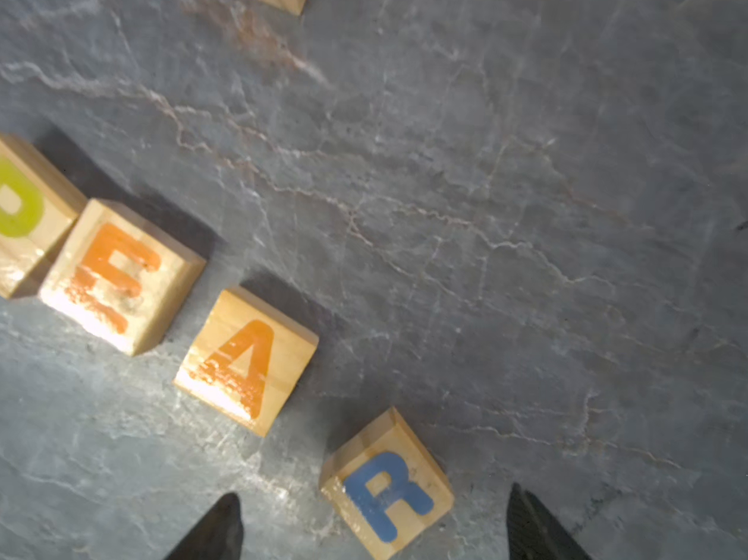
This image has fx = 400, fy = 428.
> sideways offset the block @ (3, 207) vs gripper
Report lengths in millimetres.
left 97
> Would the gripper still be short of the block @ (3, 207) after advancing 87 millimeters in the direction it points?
no
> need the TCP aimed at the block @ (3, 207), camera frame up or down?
up
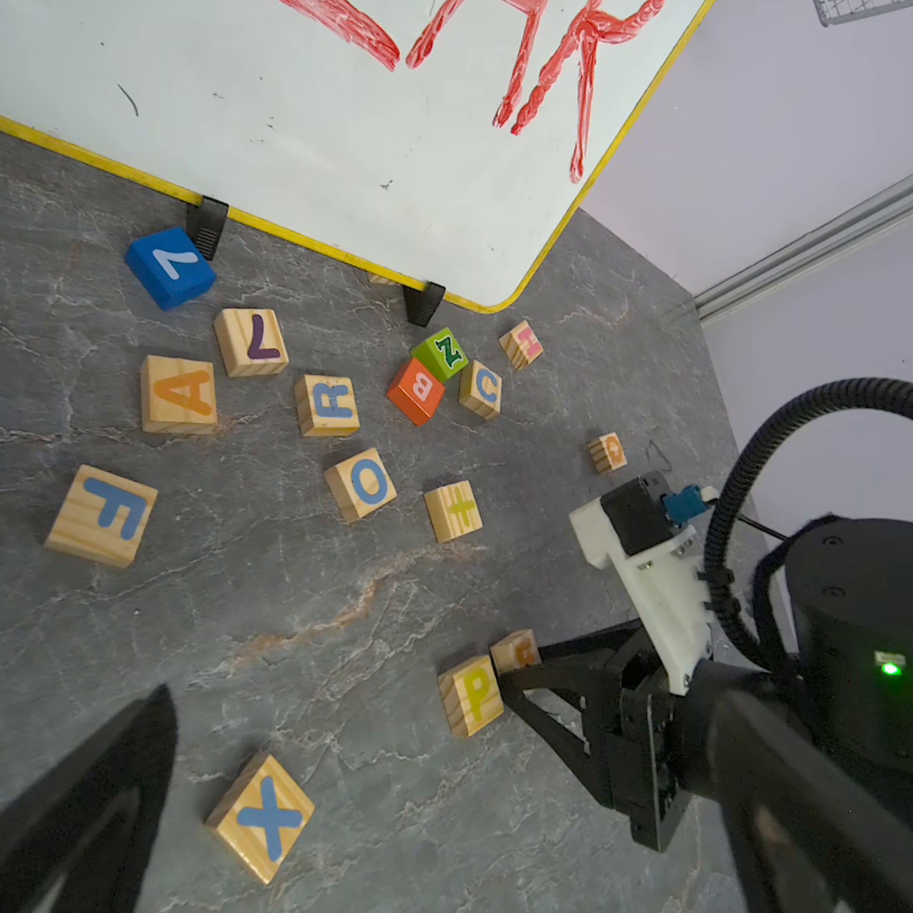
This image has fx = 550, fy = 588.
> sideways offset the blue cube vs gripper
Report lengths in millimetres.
left 126
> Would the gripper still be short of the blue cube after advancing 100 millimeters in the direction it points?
yes
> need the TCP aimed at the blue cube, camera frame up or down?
up
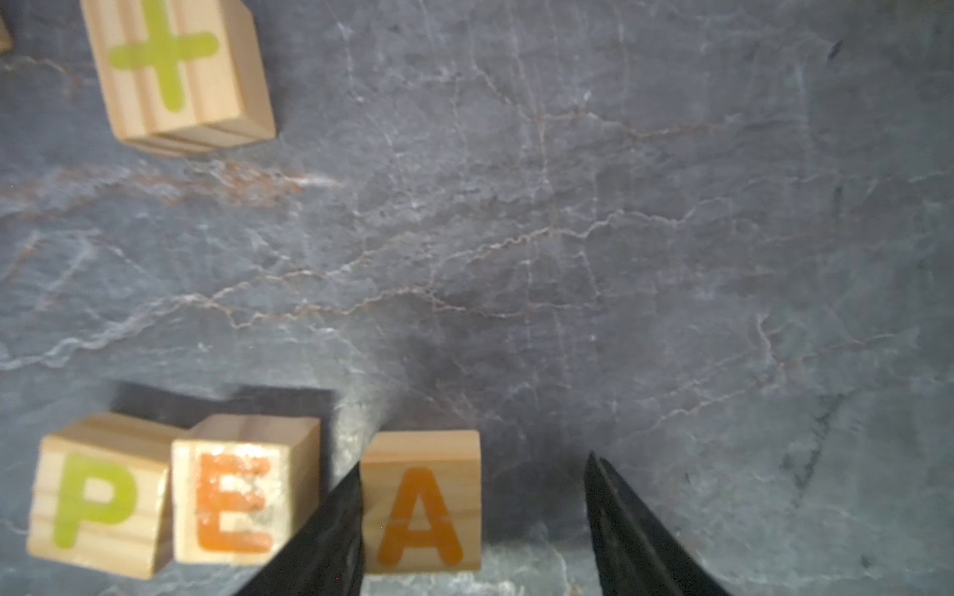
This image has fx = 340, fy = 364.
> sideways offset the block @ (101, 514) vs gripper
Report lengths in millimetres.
left 91
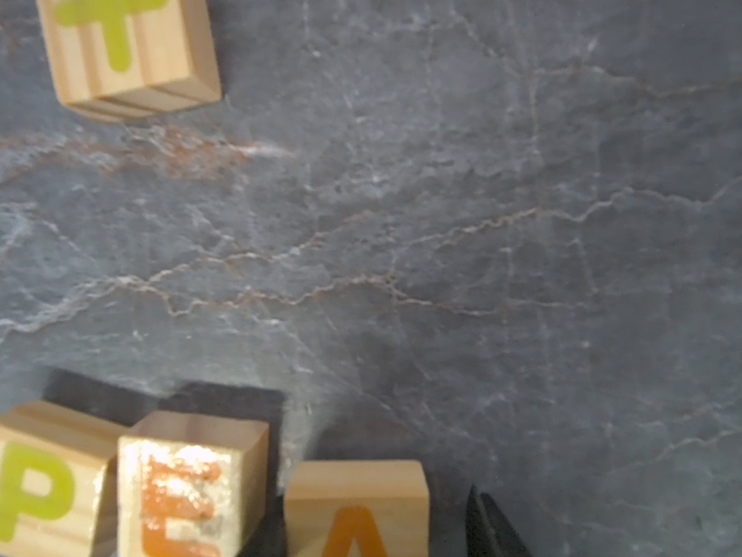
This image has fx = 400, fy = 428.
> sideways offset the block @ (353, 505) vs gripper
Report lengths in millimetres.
left 5
